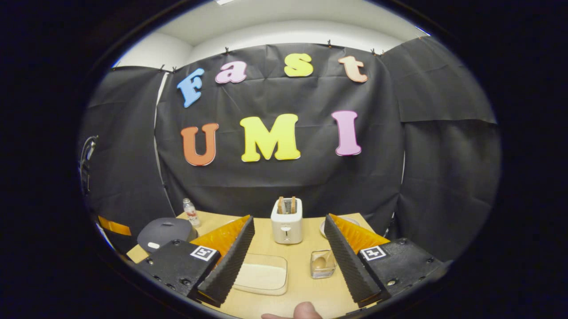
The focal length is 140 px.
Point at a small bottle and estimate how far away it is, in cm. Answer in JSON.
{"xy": [188, 205], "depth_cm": 57.6}
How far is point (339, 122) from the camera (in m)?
0.78
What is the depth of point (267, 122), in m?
0.83
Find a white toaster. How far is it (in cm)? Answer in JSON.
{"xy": [286, 219], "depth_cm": 49.4}
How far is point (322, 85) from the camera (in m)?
0.78
